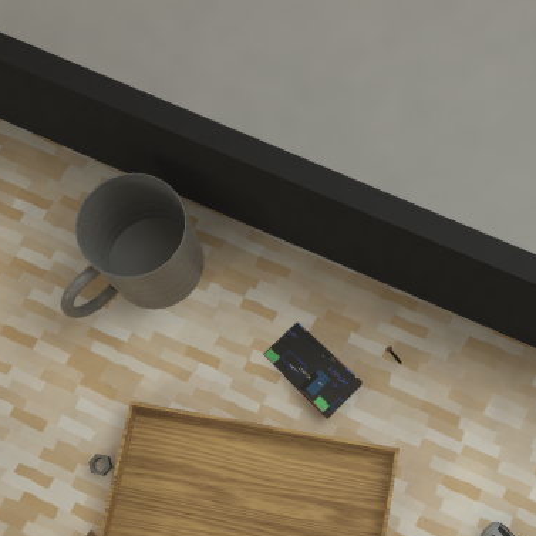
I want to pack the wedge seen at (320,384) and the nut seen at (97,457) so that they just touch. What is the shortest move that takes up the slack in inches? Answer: 6 inches
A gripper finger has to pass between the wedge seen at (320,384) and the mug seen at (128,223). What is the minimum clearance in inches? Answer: 3 inches
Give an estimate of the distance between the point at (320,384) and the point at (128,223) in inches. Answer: 9 inches
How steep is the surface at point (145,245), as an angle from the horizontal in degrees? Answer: 0°
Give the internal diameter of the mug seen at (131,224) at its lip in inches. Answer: 3 inches
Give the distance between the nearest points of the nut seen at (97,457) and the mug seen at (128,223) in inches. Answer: 4 inches
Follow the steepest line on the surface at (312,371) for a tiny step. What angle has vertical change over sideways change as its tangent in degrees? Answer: 12°
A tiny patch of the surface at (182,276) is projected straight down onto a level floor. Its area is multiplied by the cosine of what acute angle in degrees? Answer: 89°
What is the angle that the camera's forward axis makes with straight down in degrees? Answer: 18°
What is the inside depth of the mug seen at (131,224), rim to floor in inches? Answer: 4 inches
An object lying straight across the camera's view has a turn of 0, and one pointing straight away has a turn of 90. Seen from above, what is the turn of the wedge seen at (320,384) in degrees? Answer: 46°
